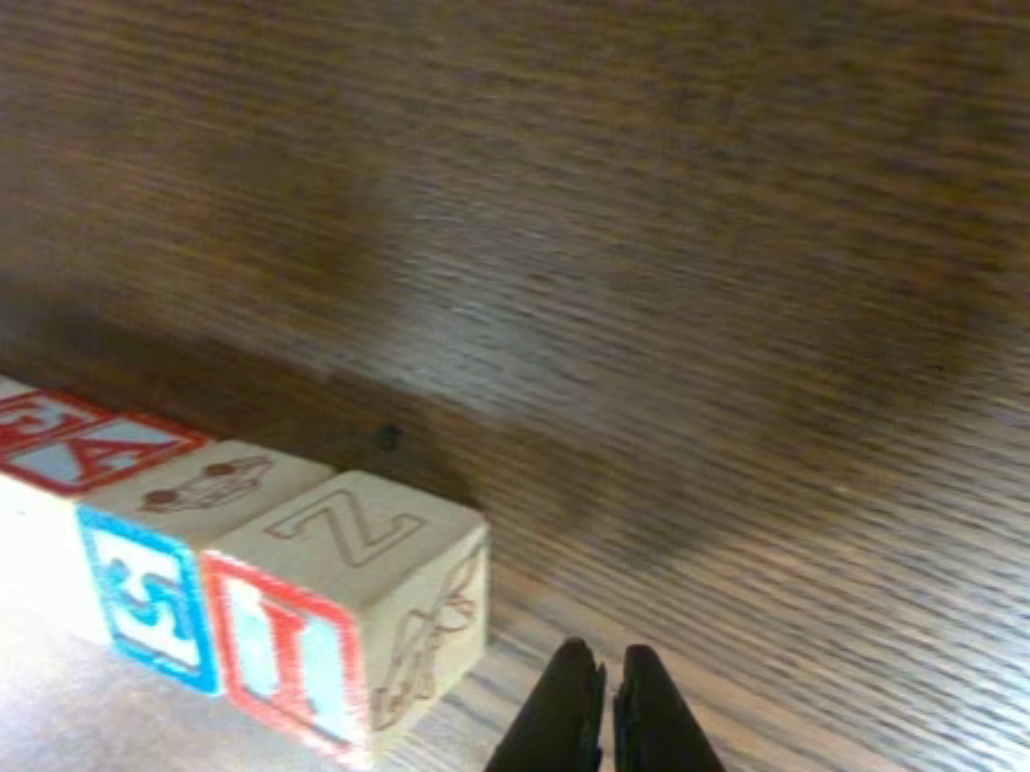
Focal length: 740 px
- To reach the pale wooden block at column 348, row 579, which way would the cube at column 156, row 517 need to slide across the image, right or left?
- right
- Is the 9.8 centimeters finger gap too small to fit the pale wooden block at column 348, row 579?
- nope
